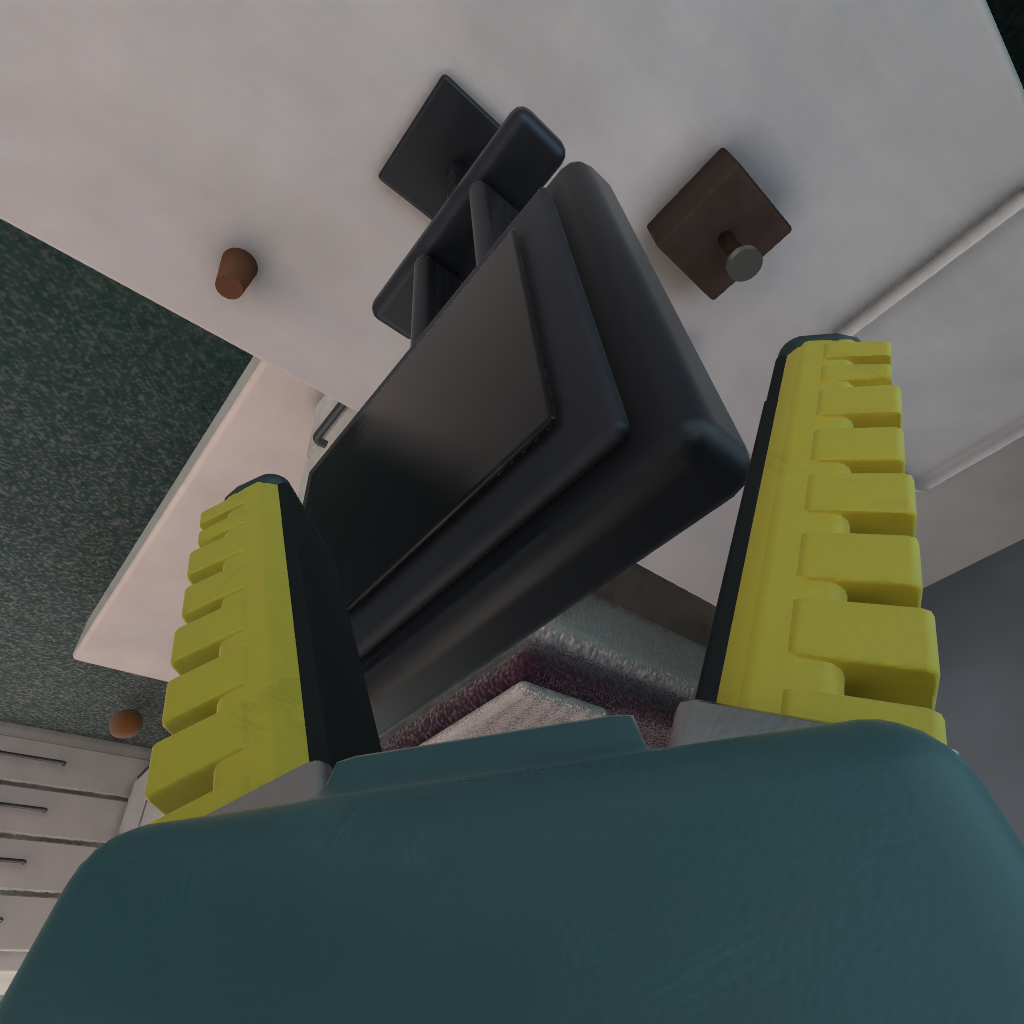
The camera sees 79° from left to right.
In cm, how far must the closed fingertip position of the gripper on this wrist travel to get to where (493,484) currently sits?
5.5

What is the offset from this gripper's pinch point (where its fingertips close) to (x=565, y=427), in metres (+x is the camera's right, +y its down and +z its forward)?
(0.011, -0.013, 0.036)

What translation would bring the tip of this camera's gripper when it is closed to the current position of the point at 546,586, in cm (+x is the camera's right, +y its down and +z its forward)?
(0.6, 3.3, 4.1)

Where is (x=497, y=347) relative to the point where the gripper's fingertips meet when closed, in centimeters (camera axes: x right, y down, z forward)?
(-0.9, -4.9, 8.5)

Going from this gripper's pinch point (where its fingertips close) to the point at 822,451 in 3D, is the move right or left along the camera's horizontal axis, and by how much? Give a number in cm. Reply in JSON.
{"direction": "right", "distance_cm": 4.1}

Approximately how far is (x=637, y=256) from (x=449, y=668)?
15.8cm

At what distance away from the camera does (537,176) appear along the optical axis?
1.481ft

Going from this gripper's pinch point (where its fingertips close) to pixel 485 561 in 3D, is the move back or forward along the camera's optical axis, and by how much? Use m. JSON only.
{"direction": "forward", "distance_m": 0.051}

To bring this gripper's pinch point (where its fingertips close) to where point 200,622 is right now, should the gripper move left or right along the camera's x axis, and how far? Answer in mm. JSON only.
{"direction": "left", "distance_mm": 54}

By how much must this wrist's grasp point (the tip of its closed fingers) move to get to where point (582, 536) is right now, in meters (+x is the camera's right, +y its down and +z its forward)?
(0.015, 0.017, 0.028)

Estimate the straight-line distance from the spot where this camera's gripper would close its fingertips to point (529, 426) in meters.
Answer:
0.046

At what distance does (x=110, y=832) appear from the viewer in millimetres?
2885

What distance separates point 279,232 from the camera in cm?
63.0

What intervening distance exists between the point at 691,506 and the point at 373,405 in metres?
0.202

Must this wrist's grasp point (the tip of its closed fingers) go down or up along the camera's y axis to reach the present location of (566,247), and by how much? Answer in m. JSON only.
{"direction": "up", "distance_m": 0.088}

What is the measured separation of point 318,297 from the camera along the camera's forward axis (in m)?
0.684

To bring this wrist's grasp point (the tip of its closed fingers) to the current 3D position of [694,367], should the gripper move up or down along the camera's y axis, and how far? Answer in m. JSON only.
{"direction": "up", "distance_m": 0.030}

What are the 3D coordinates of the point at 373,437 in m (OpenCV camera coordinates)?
(-0.066, -0.036, 0.295)

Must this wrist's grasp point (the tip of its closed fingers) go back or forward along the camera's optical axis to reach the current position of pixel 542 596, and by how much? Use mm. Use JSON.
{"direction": "forward", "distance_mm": 45}

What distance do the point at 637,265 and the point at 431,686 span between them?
16.3 cm
